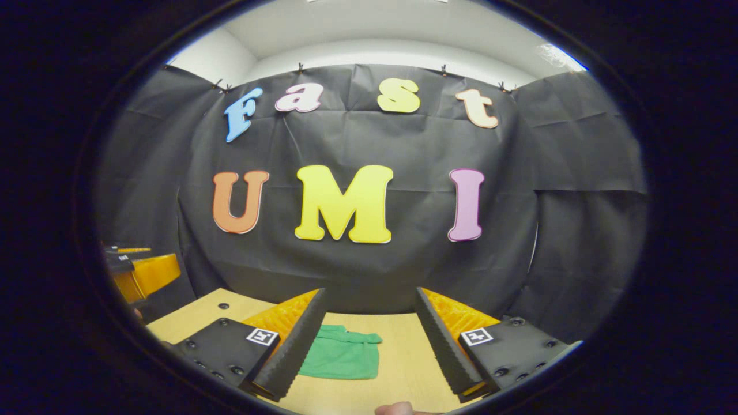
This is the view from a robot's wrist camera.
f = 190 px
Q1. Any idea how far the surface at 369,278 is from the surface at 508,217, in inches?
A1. 25.4in.

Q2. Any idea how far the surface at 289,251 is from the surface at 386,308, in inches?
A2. 18.0in.

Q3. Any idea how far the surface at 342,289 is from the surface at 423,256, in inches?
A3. 13.0in.

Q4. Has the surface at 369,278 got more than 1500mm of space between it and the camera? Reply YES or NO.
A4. NO.

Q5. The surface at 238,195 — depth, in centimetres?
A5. 61.1cm.

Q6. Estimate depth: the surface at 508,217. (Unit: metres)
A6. 0.632m.

